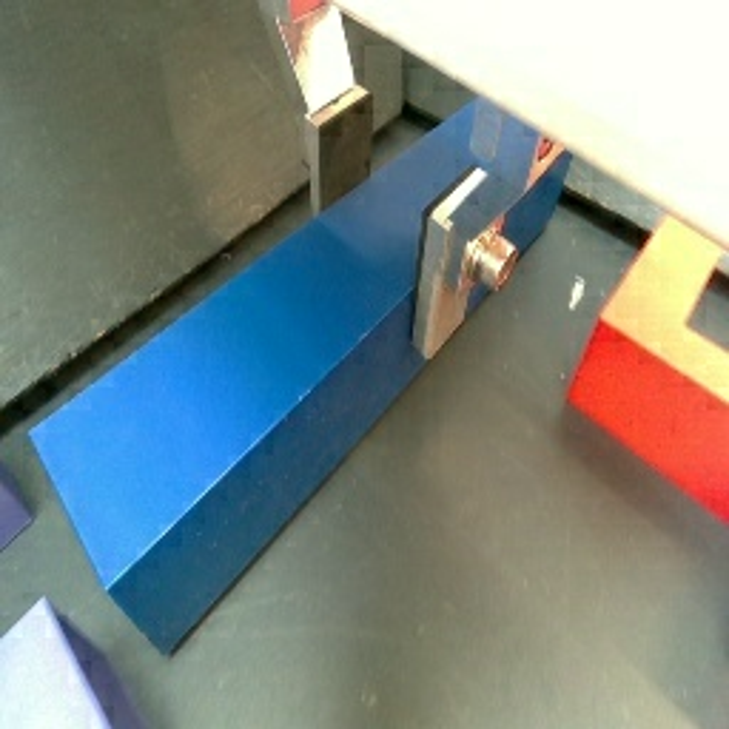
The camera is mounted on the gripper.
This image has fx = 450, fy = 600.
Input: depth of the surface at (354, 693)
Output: 11.1 cm
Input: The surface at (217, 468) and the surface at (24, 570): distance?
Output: 6.5 cm
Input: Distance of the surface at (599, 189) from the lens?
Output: 20.3 cm
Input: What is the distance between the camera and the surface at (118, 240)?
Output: 16.5 cm
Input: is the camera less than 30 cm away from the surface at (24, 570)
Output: Yes
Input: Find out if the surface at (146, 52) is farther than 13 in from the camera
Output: No
